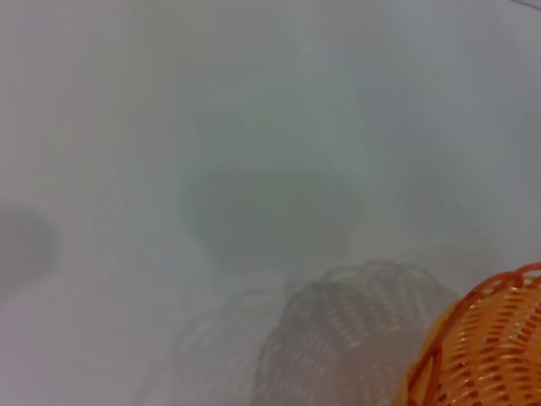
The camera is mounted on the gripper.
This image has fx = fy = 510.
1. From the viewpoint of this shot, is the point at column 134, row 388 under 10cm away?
No.
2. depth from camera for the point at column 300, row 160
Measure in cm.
I'd estimate 28.4cm.
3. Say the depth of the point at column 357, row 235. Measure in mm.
It's 289mm away.
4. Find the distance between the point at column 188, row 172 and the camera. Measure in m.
Maybe 0.240m.
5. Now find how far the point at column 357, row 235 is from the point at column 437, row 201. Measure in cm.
It's about 8.5cm.
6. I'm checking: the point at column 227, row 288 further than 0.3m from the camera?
No.
